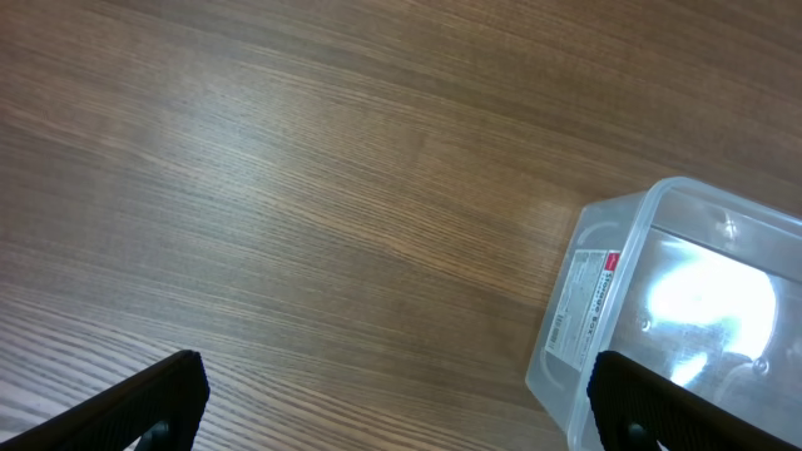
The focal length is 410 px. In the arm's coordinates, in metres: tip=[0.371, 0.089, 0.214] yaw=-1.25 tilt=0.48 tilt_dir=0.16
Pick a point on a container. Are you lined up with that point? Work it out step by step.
Container: at (678, 293)
Going straight down, the gripper lands at: (376, 274)
Gap right in the image: about 0.263 m
Gap up in the image: about -0.018 m
Image right, in the arm's axes = (cos(yaw), sin(yaw)) = (cos(-1.25), sin(-1.25)) = (0.315, -0.949)
Image up, in the arm's axes = (-sin(yaw), cos(yaw)) = (0.949, 0.315)
Move = gap right * image right + gap up * image up = 0.263 * (0.315, -0.949) + (-0.018) * (0.949, 0.315) = (0.066, -0.255) m
Target = tip + move = (0.371, 0.089) + (0.066, -0.255) = (0.437, -0.166) m
Length of the move = sqrt(0.066^2 + (-0.255)^2) = 0.263 m
Lined up (within 0.02 m)? 0.263 >= 0.02, so no
